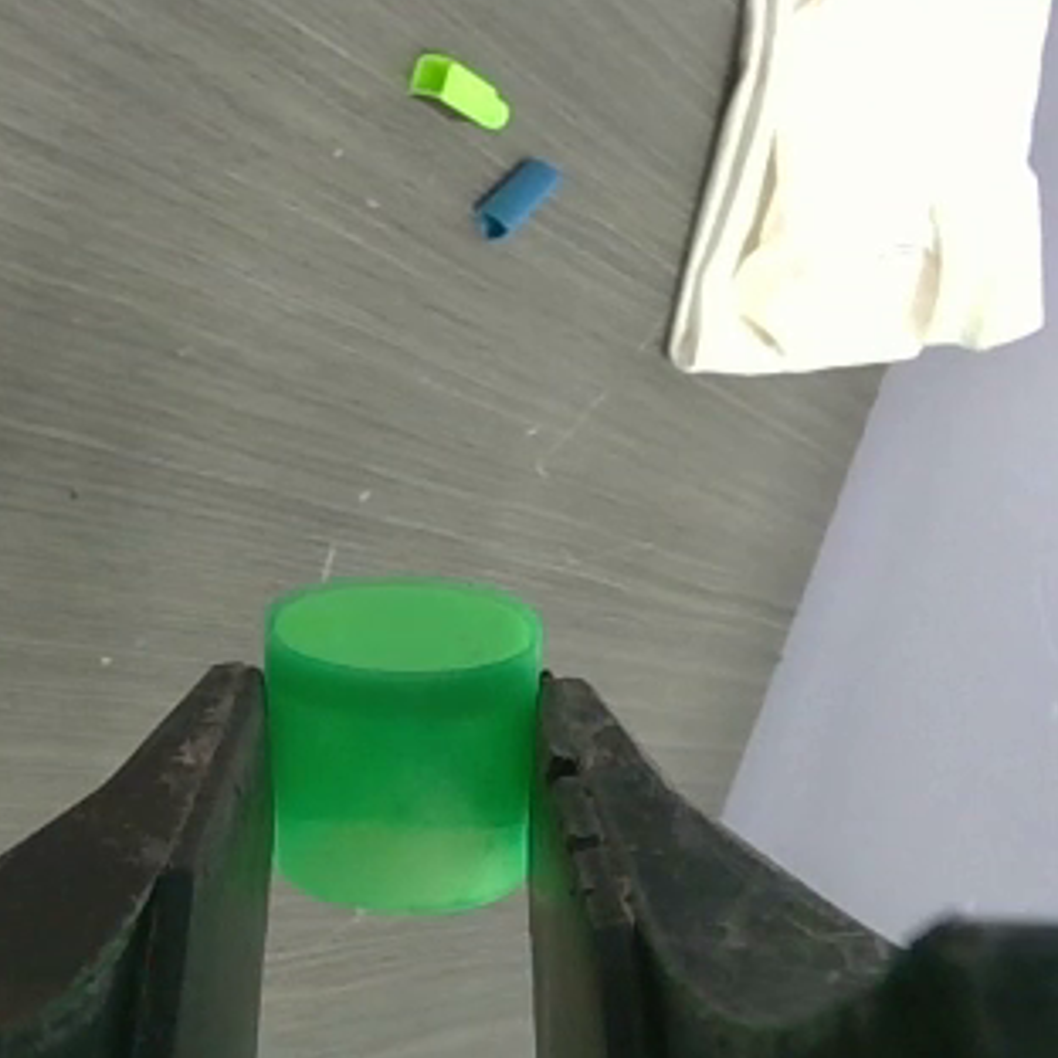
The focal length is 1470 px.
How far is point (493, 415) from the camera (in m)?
0.50
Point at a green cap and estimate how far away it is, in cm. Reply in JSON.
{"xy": [398, 656], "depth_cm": 13.1}
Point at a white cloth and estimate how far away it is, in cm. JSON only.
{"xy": [866, 232], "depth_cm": 63.1}
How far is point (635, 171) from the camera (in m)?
0.52
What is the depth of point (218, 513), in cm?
41.3
